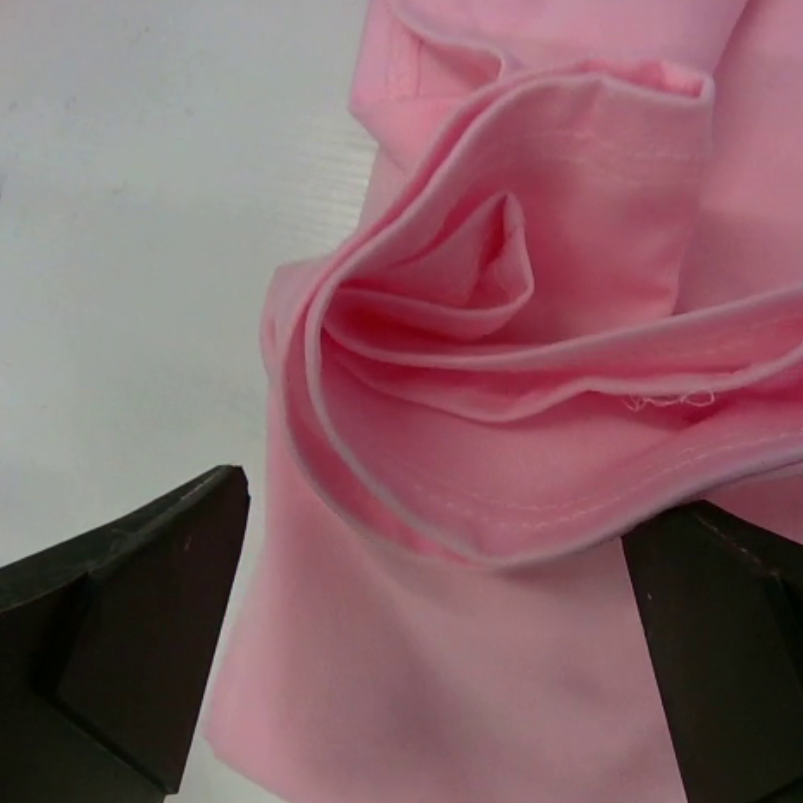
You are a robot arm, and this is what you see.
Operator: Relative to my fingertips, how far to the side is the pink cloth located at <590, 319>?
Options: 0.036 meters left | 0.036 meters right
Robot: 0.036 meters right
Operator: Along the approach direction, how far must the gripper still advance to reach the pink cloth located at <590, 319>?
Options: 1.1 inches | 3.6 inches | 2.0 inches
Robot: 1.1 inches
